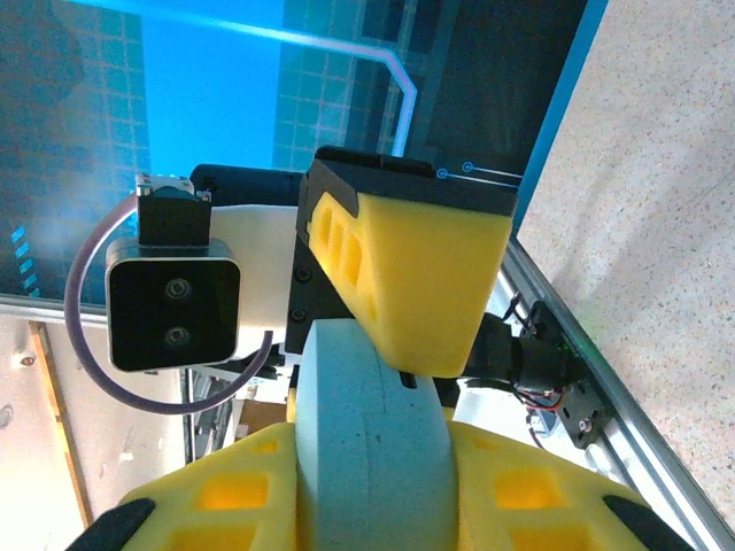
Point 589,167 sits 0.551 m from the camera.
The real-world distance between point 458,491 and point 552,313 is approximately 0.556 m.
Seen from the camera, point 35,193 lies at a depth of 0.724 m.
